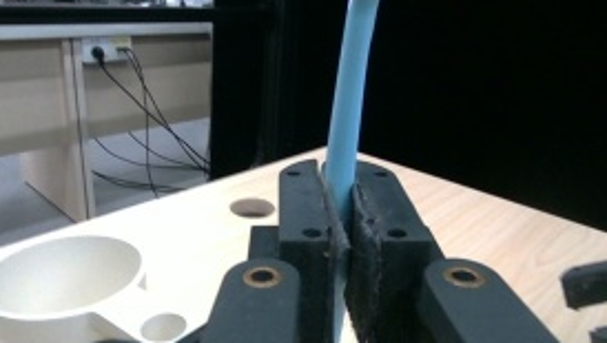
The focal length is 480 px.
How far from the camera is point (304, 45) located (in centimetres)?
145.3

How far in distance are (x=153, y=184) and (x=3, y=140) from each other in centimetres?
69.9

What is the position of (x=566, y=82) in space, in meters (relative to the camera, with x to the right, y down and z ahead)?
(0.562, -0.190, 1.033)

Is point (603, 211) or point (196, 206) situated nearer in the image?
point (196, 206)

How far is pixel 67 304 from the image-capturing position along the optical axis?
0.268 m

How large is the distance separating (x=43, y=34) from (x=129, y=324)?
148.7 cm

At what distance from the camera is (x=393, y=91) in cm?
130.8

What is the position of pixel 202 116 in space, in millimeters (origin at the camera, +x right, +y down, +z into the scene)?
(-413, -228, 1961)

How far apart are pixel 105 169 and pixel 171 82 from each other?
26.39 inches

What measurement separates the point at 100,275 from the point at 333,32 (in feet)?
3.982

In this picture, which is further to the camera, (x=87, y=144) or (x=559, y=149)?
(x=87, y=144)

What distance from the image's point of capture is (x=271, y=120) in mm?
1525

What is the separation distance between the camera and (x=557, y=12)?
40.06 inches

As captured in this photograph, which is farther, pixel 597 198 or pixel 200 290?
pixel 597 198

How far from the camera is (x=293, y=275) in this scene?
0.072 metres

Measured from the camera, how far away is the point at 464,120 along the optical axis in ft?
3.915

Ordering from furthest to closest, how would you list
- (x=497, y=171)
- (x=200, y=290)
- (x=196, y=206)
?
1. (x=497, y=171)
2. (x=196, y=206)
3. (x=200, y=290)

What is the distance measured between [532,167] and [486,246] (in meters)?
0.727

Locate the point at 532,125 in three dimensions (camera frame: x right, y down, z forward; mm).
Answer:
(518, -106, 1092)

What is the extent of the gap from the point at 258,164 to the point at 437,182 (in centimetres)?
107.9

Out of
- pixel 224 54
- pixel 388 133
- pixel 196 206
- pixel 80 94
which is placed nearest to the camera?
pixel 196 206

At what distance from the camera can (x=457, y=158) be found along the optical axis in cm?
122.7

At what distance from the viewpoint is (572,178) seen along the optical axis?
106.4 cm
